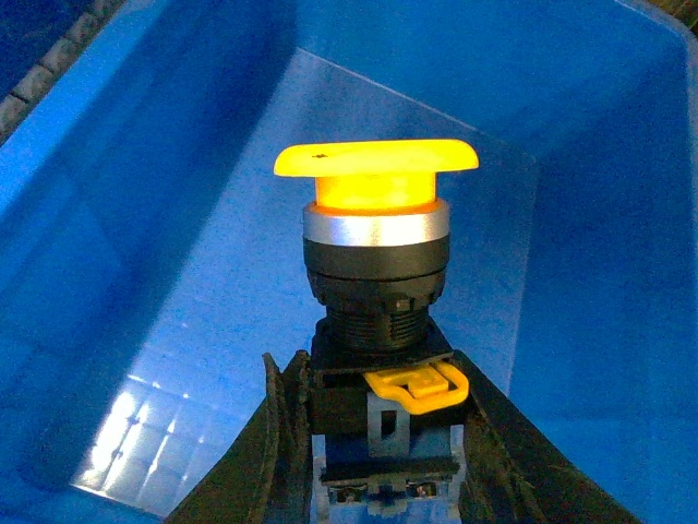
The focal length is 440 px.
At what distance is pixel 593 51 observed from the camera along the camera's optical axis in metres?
0.350

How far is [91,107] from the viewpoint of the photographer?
0.176 meters

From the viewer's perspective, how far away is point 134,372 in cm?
28.1

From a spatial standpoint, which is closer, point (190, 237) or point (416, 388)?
point (416, 388)

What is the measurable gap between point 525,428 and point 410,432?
2.1 cm

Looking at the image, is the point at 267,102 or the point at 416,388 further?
the point at 267,102

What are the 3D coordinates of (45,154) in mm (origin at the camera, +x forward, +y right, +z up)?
(162, -114, 42)

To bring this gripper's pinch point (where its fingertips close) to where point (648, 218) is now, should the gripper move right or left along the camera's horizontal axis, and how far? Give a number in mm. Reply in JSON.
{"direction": "right", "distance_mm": 194}

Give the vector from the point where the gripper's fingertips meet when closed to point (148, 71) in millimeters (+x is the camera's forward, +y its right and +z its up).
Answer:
(107, -105, 117)

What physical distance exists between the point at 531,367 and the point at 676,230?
0.468 feet

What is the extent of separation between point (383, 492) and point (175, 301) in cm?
25.8

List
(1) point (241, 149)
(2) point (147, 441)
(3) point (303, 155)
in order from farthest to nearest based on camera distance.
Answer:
1. (1) point (241, 149)
2. (2) point (147, 441)
3. (3) point (303, 155)

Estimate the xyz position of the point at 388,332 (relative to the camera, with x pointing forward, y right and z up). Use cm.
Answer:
(8.3, 0.7, -1.2)

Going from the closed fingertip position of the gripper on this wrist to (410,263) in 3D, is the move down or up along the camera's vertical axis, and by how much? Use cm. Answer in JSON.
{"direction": "up", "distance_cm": 2.3}

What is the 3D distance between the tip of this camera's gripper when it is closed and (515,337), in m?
0.310

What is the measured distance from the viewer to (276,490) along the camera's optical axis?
0.206 feet

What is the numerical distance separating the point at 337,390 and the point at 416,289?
24 mm

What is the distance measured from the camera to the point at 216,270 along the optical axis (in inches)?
12.87

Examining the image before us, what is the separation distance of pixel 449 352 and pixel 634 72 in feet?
1.253

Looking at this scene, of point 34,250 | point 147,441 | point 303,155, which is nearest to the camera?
point 303,155

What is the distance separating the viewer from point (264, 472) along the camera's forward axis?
0.065 metres

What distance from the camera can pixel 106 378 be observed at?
272 millimetres

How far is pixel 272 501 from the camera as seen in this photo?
0.061 metres

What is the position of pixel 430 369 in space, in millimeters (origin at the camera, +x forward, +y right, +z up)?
(82, 15, -19)

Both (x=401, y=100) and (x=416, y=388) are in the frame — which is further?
(x=401, y=100)

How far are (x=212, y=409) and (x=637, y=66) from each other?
1.362 ft

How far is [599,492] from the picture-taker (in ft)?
0.205
